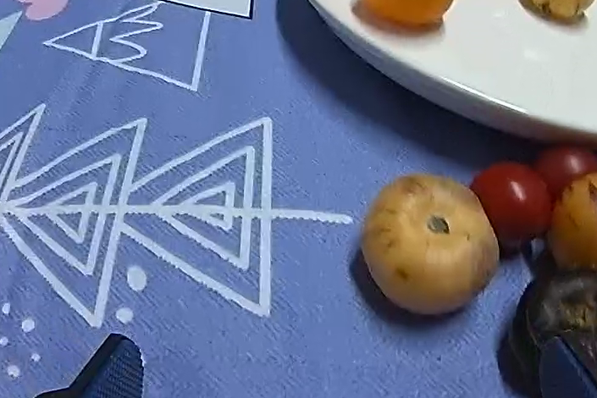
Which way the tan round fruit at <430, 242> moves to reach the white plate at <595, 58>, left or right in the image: right.
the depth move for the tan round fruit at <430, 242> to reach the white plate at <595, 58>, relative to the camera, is farther
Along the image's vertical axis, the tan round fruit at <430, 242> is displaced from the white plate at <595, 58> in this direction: down.
